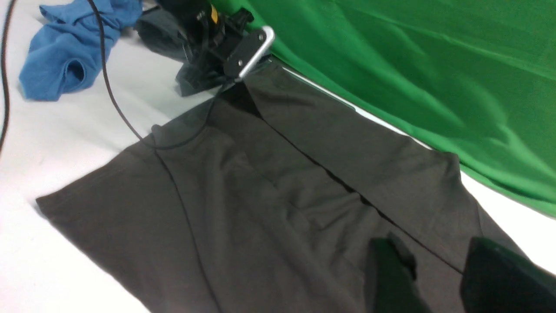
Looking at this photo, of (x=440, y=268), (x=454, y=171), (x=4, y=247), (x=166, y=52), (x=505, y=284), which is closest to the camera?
(x=505, y=284)

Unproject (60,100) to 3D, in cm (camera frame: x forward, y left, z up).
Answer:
(66.1, 37.6, 10.6)

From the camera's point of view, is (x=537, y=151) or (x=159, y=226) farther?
(x=537, y=151)

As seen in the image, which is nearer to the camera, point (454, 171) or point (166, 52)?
point (454, 171)

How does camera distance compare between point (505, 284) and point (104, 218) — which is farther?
point (104, 218)

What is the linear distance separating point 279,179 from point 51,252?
0.314 meters

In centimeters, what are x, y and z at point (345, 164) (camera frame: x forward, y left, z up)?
(64.8, -9.9, 0.0)

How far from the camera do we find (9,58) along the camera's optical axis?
0.711m

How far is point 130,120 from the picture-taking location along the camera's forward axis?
65.0cm

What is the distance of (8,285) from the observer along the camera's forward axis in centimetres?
44.7

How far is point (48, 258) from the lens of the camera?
0.475m

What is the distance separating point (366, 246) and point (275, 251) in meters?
0.131

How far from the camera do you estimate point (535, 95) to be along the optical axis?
580 mm

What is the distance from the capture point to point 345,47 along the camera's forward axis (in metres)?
0.723

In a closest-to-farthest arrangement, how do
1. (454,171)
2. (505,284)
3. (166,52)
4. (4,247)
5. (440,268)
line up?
(505,284) → (4,247) → (440,268) → (454,171) → (166,52)

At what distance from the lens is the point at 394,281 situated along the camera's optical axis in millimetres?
88

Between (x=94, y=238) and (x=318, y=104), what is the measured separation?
0.439m

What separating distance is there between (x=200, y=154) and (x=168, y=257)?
0.588 ft

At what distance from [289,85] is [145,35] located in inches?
11.98

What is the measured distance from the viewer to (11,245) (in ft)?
1.571

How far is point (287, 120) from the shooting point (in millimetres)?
695

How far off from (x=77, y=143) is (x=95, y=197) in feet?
0.371

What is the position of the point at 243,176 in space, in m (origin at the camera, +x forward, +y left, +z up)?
(0.601, 0.065, -0.019)
